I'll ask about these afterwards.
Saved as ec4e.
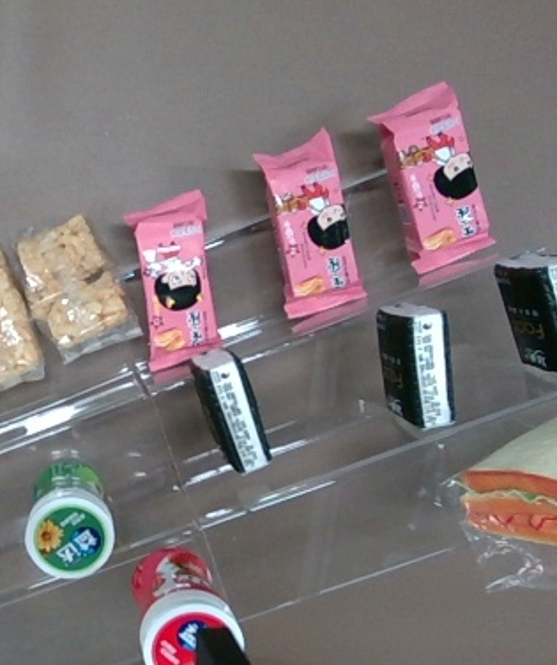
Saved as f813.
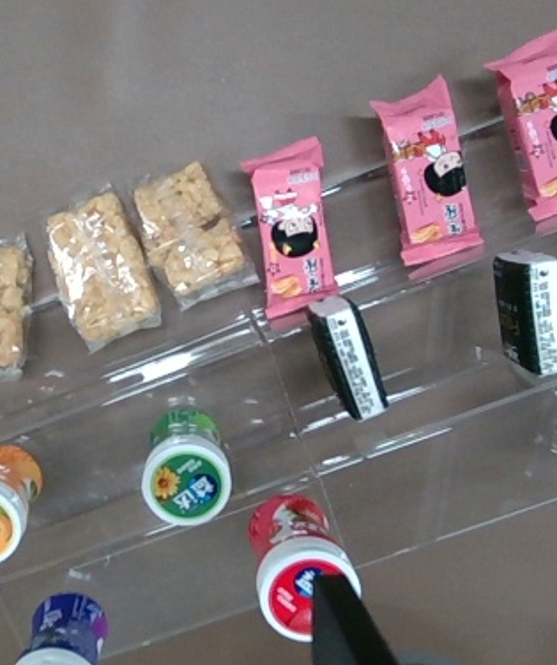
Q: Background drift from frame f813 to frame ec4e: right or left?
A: left
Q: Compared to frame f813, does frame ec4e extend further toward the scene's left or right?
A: right
